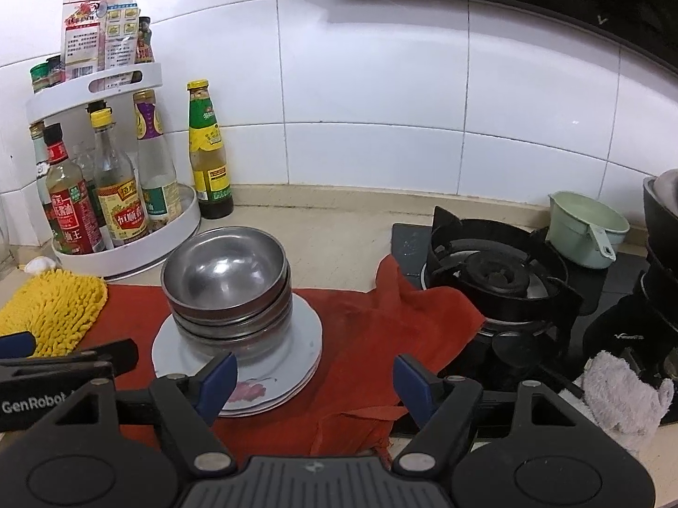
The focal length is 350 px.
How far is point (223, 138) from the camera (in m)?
0.633
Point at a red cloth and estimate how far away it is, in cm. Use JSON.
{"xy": [346, 412], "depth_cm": 27.4}
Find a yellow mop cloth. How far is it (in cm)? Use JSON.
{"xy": [57, 304], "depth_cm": 42.7}
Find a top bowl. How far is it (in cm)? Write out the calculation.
Location: (226, 272)
Edge pixels: (161, 284), (287, 263)
Size in pixels = √((287 − 161)² + (284 − 263)²) = 128 px
True size ≈ 11.2 cm
Depth = focal length × true size ÷ size in pixels = 350 × 11.2 ÷ 128 = 30.6 cm
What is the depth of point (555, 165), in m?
0.522
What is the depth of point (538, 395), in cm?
7.5
